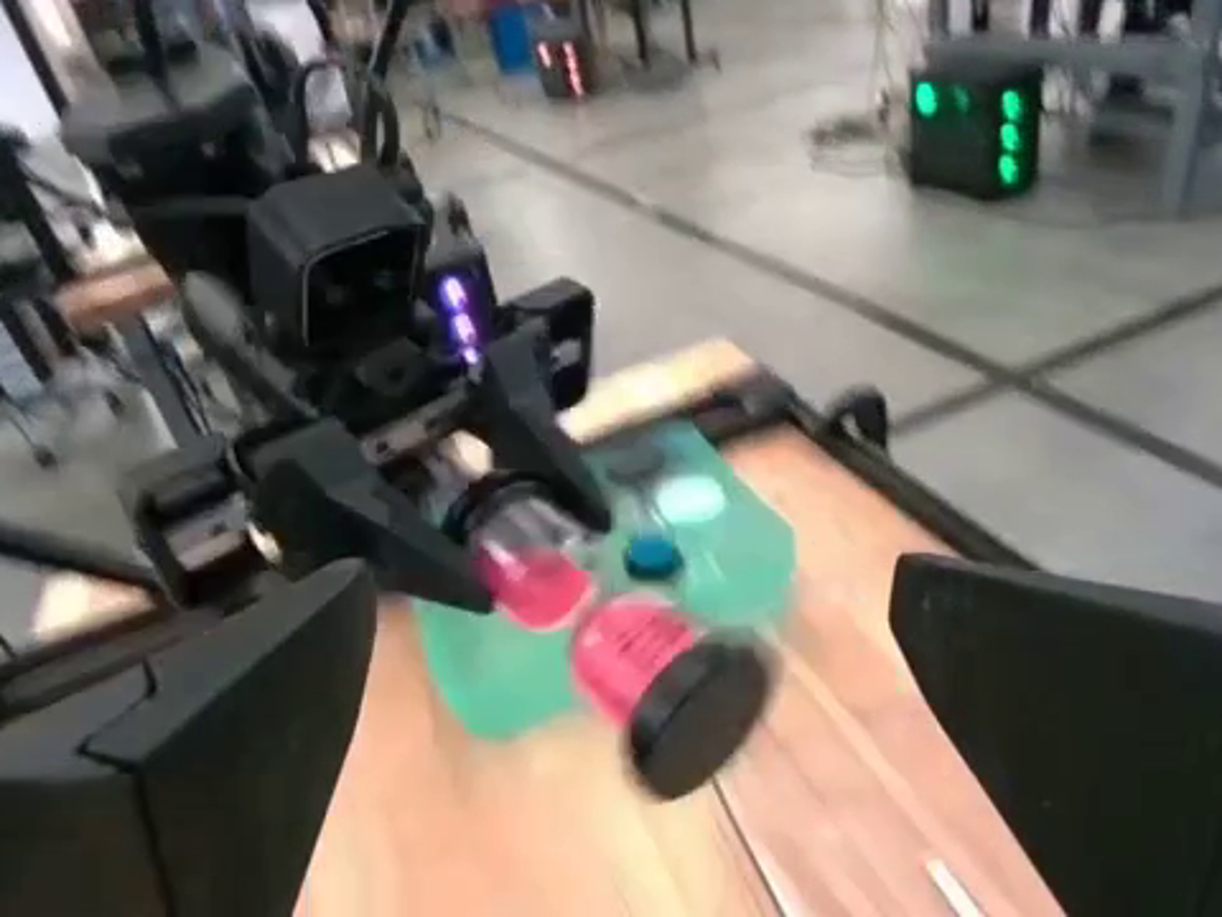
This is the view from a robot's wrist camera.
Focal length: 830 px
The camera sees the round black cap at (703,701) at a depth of 20 cm.
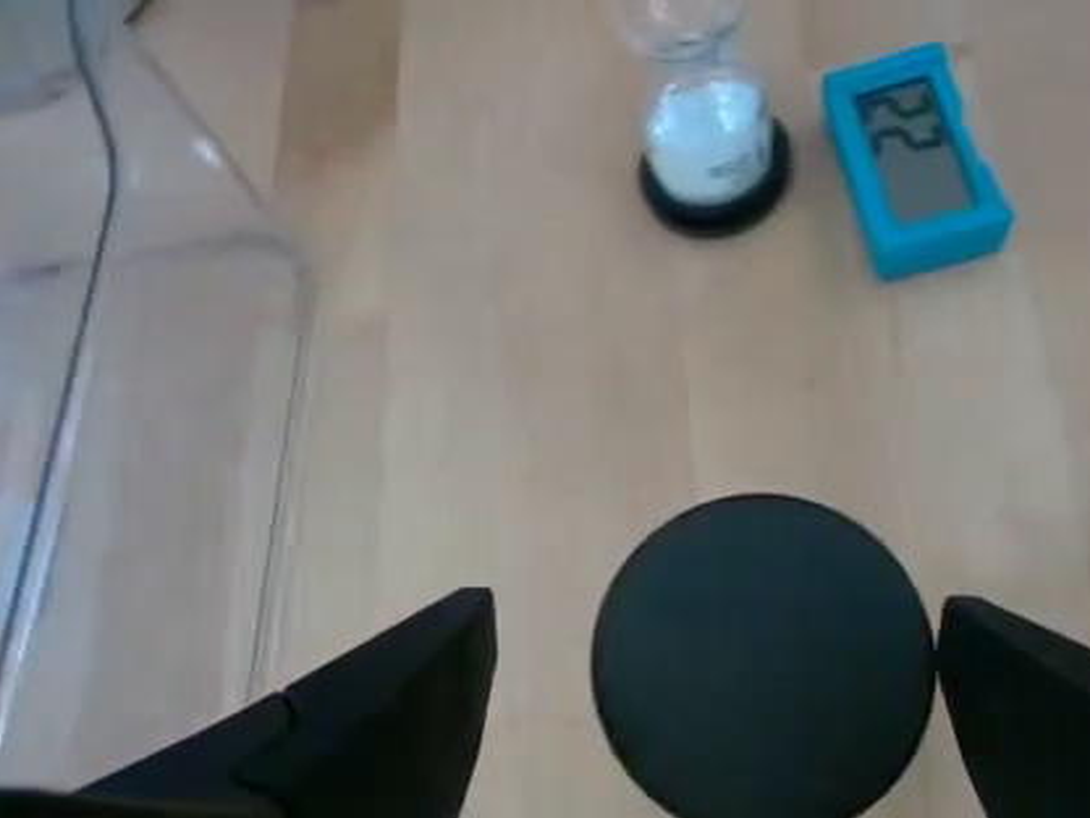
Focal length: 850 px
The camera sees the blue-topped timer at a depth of 23 cm.
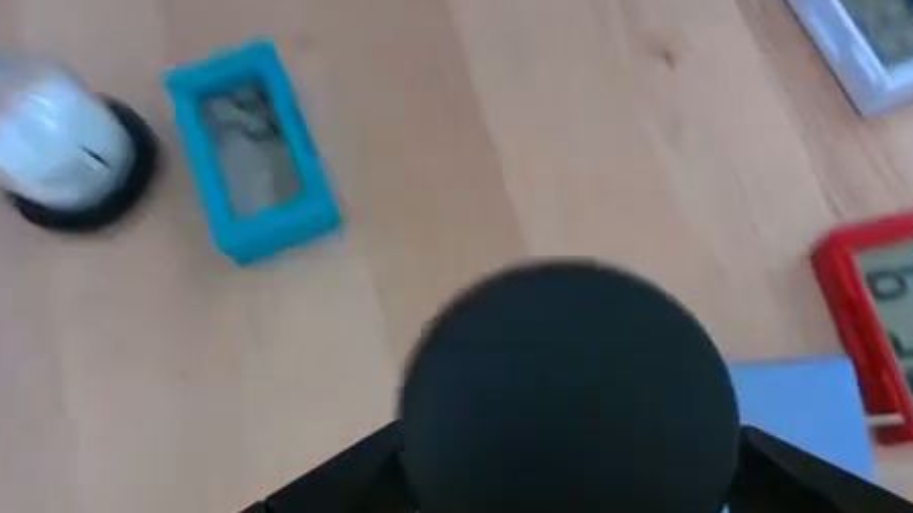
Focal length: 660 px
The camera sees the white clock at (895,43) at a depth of 20 cm.
